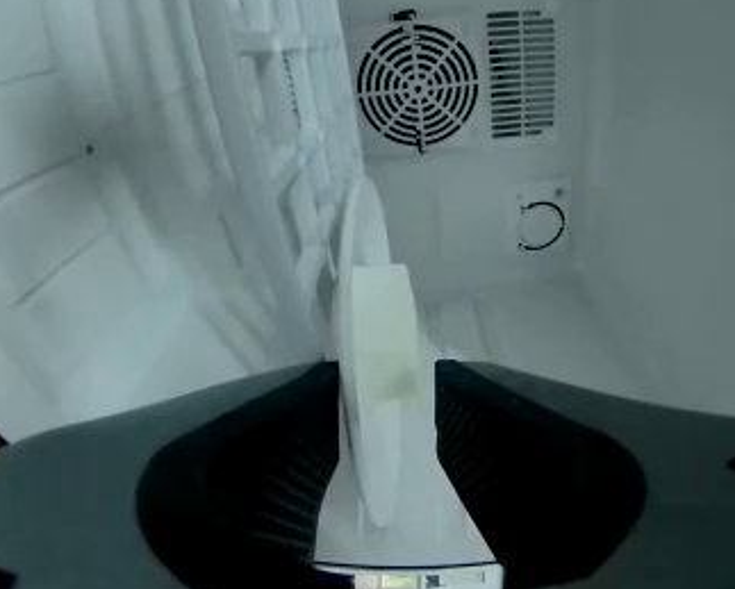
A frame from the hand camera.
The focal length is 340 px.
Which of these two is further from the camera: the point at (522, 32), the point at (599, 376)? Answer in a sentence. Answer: The point at (599, 376), it's more distant.
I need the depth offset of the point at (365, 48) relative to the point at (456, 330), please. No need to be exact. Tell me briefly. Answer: -8 centimeters.
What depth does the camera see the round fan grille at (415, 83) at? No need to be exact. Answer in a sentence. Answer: The camera is 20 centimeters from the round fan grille at (415, 83).
